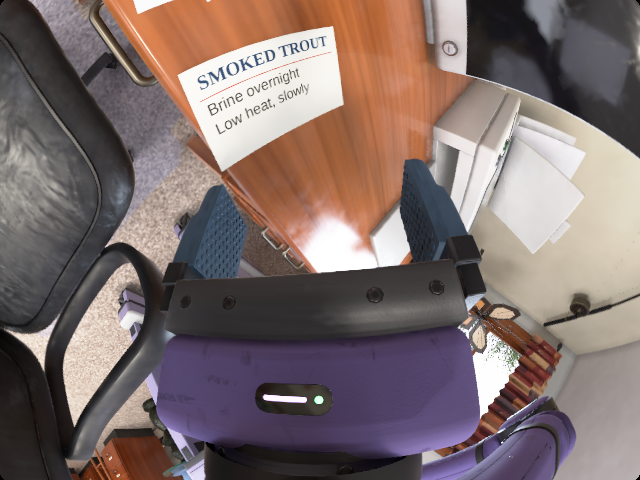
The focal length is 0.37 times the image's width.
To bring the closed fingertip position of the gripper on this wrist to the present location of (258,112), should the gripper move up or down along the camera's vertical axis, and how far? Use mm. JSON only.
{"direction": "up", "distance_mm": 66}

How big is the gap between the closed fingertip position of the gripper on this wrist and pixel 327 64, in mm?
124

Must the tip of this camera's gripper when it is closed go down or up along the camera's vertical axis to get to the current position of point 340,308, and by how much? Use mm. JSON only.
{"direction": "down", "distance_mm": 42}

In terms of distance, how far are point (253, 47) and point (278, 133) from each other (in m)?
0.071

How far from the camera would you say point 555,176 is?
345mm

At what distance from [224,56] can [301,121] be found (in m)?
0.085

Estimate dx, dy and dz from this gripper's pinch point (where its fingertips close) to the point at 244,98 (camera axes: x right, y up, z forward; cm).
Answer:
(-4.8, 7.1, 0.6)

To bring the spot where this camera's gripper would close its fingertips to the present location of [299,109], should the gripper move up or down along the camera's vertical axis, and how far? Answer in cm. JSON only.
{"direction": "up", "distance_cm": 8.0}

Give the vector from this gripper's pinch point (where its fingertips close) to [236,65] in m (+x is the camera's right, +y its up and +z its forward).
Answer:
(-0.050, 0.086, -0.012)

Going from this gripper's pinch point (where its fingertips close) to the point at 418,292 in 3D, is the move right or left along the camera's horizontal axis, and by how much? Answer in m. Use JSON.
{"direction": "right", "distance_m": 0.029}

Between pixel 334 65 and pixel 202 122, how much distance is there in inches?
4.71

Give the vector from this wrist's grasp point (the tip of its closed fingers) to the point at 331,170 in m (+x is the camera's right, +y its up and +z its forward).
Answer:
(0.014, 0.048, 0.111)

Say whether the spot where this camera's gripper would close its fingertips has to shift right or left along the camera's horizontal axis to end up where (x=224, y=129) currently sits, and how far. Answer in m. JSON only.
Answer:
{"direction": "left", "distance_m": 0.061}

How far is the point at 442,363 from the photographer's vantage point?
47mm

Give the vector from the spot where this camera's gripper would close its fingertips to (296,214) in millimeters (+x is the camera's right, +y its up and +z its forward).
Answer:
(-21, 2, 111)

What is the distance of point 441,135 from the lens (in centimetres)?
35.3

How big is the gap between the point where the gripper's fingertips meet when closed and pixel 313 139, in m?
0.096

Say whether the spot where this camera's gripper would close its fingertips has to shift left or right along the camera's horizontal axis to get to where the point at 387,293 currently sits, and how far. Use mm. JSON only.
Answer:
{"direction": "right", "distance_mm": 21}

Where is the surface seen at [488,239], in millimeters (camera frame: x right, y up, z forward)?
(983, 3, 1157)

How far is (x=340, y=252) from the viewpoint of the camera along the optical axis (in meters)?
0.353
